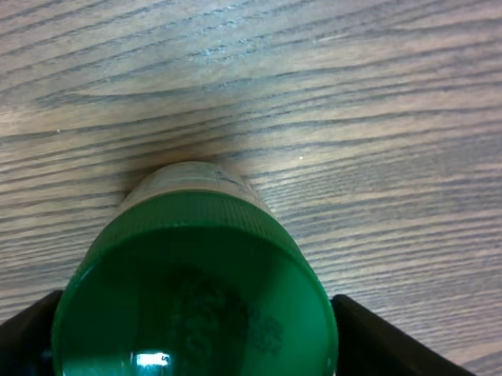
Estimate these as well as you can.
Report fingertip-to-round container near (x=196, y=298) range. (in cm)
2.7 centimeters

